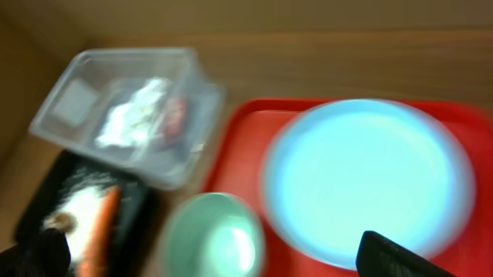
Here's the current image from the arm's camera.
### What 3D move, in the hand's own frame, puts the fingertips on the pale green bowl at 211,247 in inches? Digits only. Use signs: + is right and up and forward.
(0.0, -8.4, 8.3)

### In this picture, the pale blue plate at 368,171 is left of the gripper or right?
right

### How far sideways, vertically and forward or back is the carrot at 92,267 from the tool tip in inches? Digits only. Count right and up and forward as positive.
(-6.4, -10.6, 9.0)

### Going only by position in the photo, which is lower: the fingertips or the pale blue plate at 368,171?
the fingertips

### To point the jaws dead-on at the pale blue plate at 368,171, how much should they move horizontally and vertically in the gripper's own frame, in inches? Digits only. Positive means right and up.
(6.6, -4.0)

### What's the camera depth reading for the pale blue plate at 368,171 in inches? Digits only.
12.8

